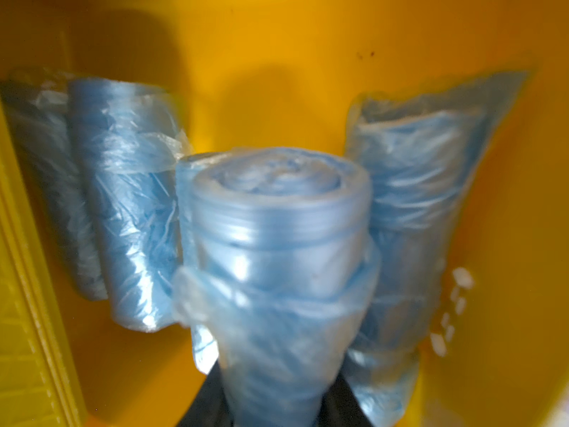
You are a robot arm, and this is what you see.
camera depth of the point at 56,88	9.2 cm
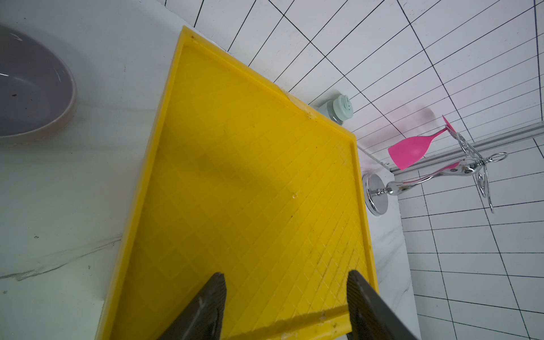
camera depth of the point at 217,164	11.7 cm
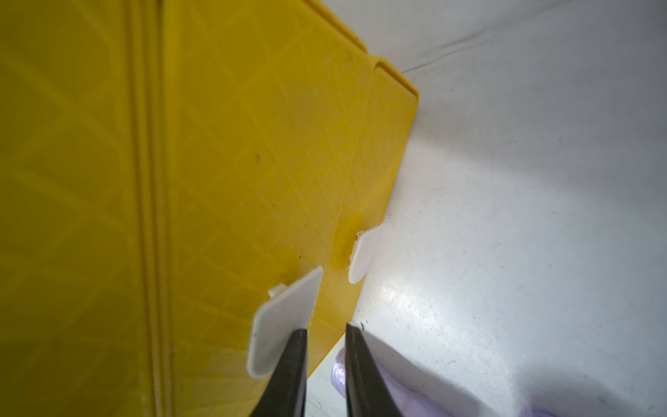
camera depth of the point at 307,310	9.8 cm
